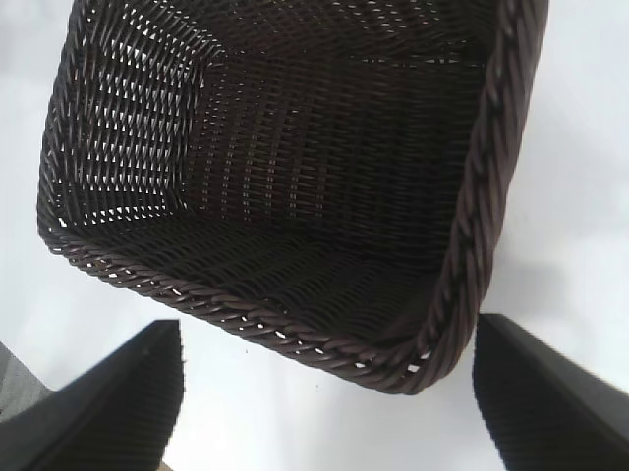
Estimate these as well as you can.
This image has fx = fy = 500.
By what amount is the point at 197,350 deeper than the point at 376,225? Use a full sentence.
The range offset of the point at 197,350 beyond the point at 376,225 is 82mm.

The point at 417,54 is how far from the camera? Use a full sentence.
The range from the camera to the point at 417,54 is 288mm.

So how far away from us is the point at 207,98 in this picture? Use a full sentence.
From the look of it, the point at 207,98 is 374mm from the camera.

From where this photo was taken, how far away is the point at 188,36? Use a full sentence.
Relative to the camera, the point at 188,36 sits at a depth of 361mm.

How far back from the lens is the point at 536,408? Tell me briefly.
The depth at the point at 536,408 is 91mm.

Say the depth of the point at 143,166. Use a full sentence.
Looking through the camera, the point at 143,166 is about 361mm away.

